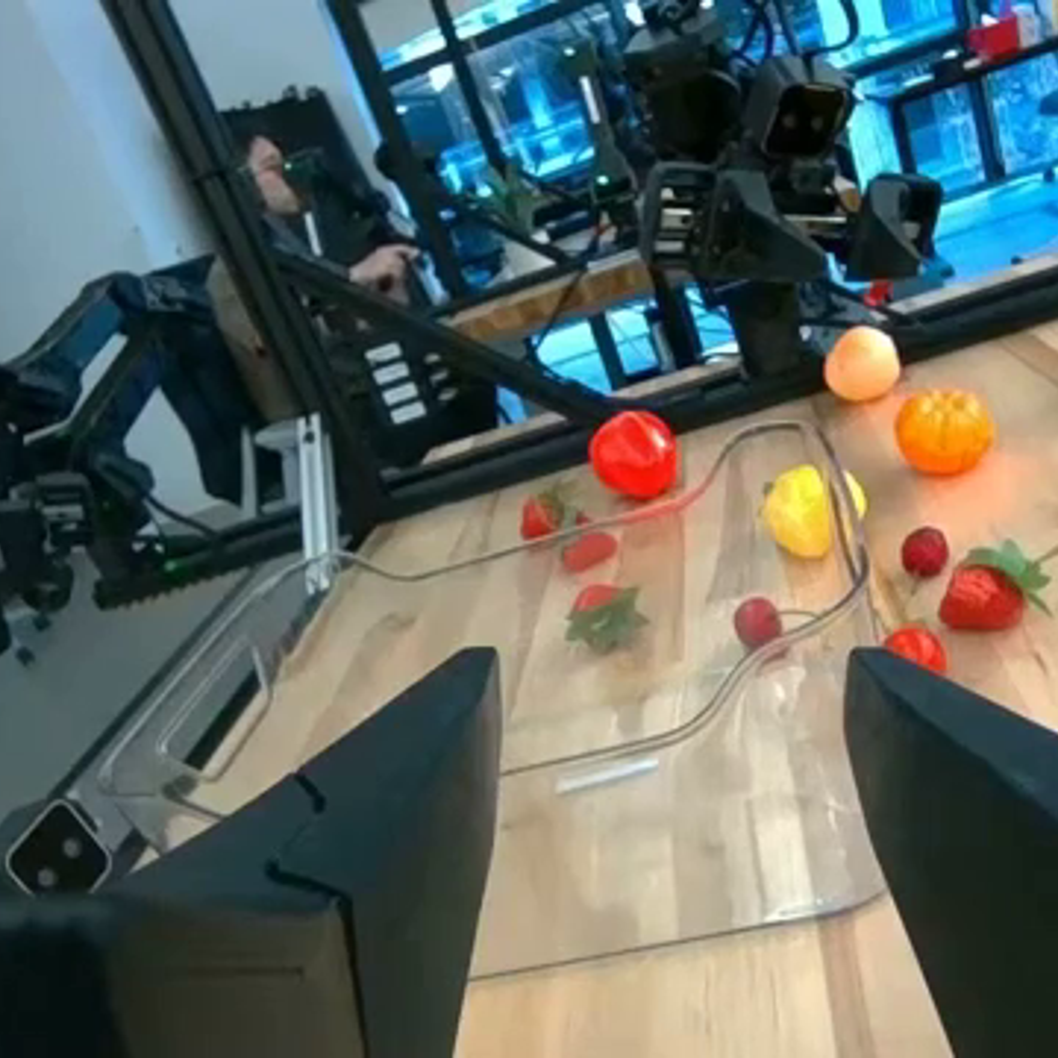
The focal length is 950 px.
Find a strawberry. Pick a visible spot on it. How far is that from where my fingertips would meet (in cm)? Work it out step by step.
Where the fingertips would meet: pixel (696, 688), depth ~ 10.9 cm
Strawberry: pixel (1000, 577), depth ~ 38.8 cm
Forward = object depth - fingertip depth = 38.8 - 10.9 = 27.9 cm
Right of the fingertips ~ 15.2 cm
Down from the fingertips ~ 0.3 cm
Total distance = sqrt(forward**2 + right**2 + down**2) = sqrt(27.9**2 + 15.2**2 + 0.3**2) = 31.8 cm
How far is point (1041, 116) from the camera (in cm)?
321.1
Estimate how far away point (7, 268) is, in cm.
350.3
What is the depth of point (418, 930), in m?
0.070
